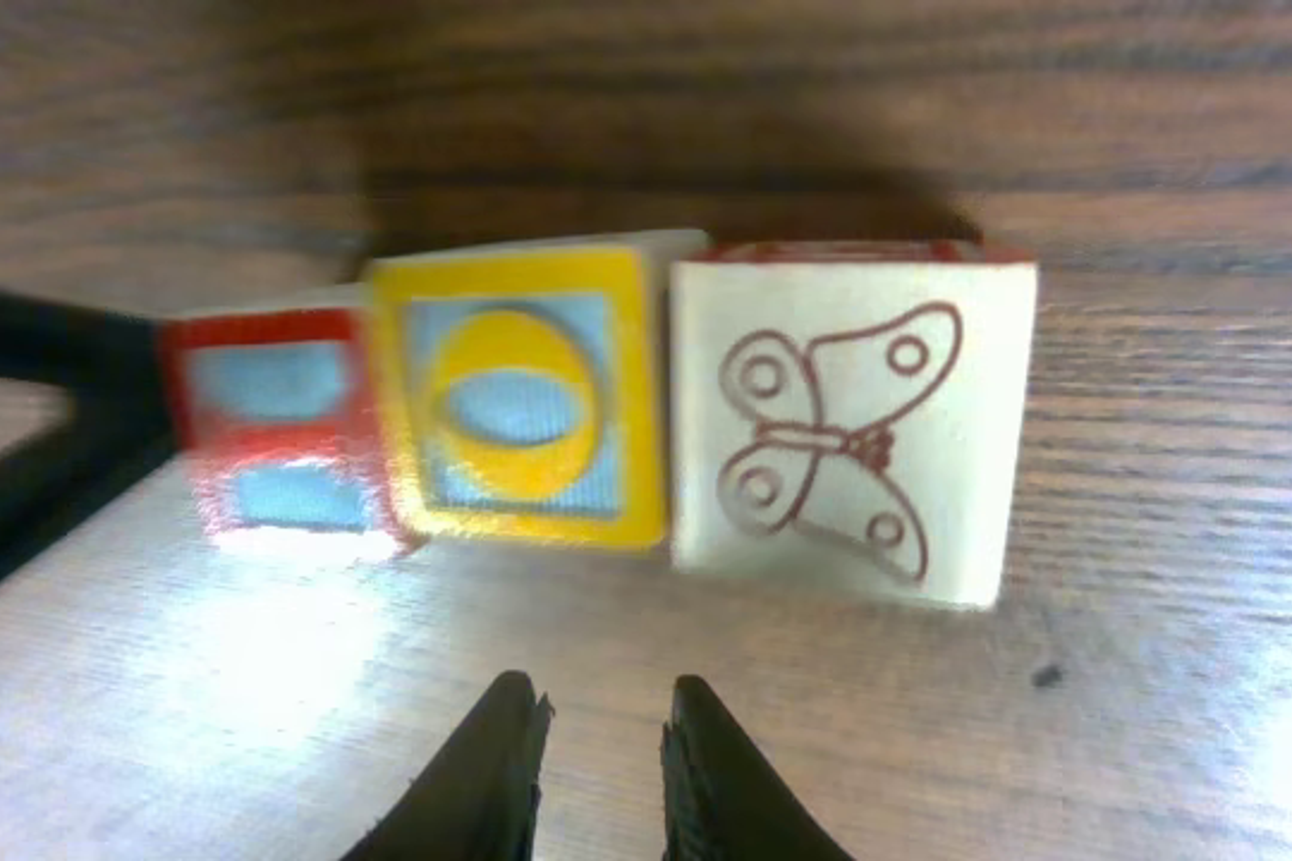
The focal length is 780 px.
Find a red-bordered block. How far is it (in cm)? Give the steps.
Position in the image: (319, 443)
Edges: (258, 313), (305, 533)
Span in pixels = √((305 - 258)² + (533 - 313)²) = 225 px
True span ≈ 2.7 cm
Depth = focal length · true span / span in pixels = 780 · 2.7 / 225 = 9.4 cm
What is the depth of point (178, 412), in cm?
9.6
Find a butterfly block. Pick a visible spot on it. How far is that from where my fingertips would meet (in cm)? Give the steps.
Where the fingertips would meet: at (594, 713), depth ≈ 9.5 cm
Butterfly block: at (850, 343), depth ≈ 6.7 cm
Forward = object depth - fingertip depth = 6.7 - 9.5 = -2.8 cm
Right of the fingertips ≈ 2.2 cm
Down from the fingertips ≈ -4.2 cm
Straight-line distance = √(forward² + right² + down²) = √((-2.8)² + 2.2² + (-4.2)²) = 5.5 cm
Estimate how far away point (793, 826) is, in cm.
5.9
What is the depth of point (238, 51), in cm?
11.3
